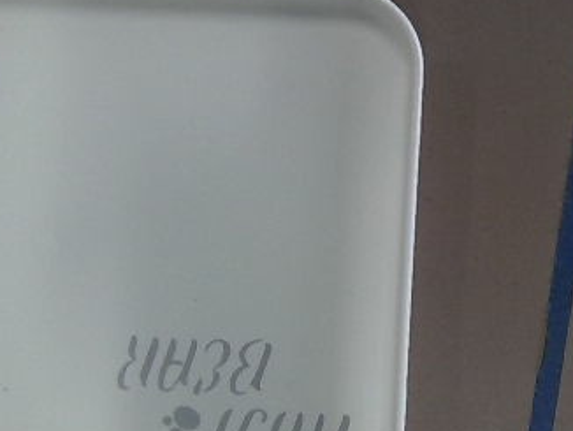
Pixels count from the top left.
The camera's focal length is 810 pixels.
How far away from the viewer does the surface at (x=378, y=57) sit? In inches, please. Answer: I'd say 13.4 in.
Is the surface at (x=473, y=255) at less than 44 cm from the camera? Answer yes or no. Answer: yes
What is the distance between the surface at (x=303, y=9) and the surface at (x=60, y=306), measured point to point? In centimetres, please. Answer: ~16.5 cm
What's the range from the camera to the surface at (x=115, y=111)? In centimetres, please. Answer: Roughly 35.9 cm from the viewpoint.
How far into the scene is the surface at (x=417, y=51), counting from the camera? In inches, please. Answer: Approximately 13.2 in.
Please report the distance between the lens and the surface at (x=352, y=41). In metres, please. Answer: It's 0.341 m away.
